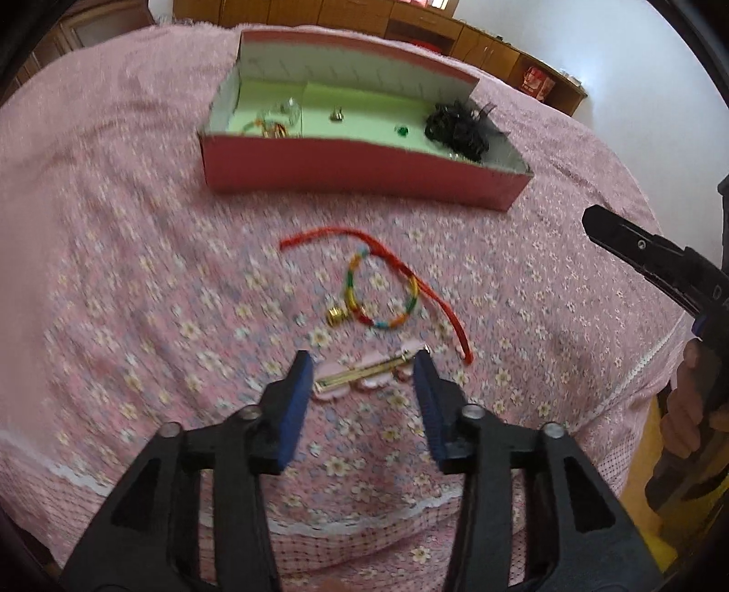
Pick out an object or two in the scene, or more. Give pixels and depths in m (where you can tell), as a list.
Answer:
- red box (364, 170): 0.173 m
- gold charm (336, 315): 0.149 m
- red cord bracelet (378, 291)
- gold hair clip (364, 376): 0.134 m

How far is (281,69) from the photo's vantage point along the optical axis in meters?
0.213

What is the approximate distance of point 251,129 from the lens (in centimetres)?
20.6

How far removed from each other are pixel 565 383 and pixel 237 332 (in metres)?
0.216

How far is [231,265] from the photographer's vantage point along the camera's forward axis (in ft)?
0.479

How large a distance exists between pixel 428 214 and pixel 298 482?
7.56 inches

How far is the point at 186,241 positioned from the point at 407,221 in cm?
14.8

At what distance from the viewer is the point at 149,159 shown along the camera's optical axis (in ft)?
0.533

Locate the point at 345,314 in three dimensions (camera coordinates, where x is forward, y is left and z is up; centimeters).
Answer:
(15.2, 0.8, -1.2)

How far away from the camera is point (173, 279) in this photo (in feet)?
0.431

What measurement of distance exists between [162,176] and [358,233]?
0.512ft

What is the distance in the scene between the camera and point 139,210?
0.140m

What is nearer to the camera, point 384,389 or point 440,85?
point 384,389

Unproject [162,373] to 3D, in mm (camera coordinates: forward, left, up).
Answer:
(108, 96, -40)

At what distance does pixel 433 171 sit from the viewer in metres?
0.182

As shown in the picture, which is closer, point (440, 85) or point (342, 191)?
point (342, 191)

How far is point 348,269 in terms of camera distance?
0.160 m

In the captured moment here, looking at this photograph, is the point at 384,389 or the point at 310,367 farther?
the point at 384,389
